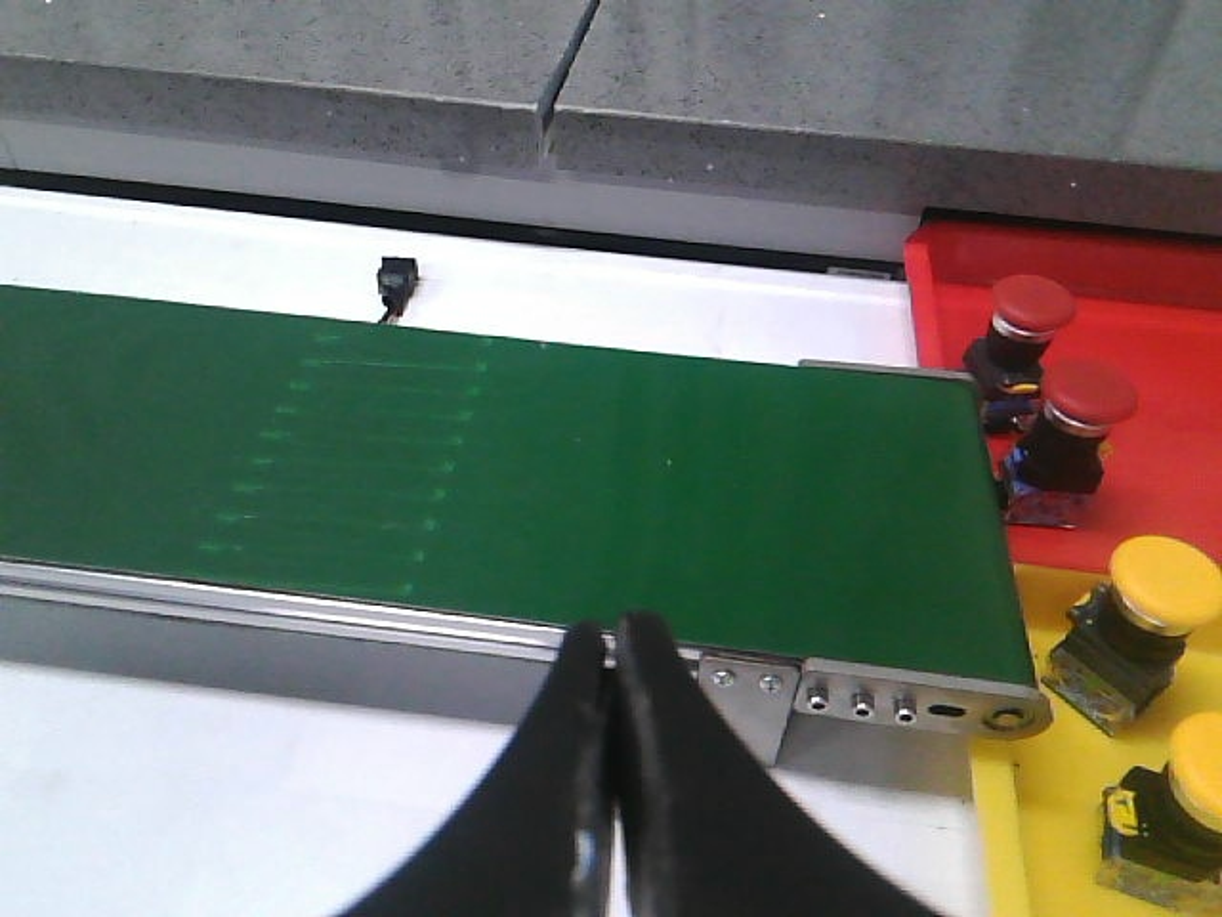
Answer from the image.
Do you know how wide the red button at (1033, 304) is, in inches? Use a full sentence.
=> The span of the red button at (1033, 304) from edge to edge is 1.4 inches.
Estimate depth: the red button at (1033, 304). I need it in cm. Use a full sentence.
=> The red button at (1033, 304) has a depth from the camera of 43.4 centimetres.
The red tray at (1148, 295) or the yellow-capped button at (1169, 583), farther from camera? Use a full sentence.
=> Of the red tray at (1148, 295) and the yellow-capped button at (1169, 583), the camera is farther from the red tray.
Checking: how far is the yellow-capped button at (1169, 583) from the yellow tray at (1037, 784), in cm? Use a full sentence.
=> The segment joining the yellow-capped button at (1169, 583) and the yellow tray at (1037, 784) has a length of 9.0 centimetres.
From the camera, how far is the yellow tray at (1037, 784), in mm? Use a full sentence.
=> The yellow tray at (1037, 784) lies at roughly 354 millimetres from the camera.
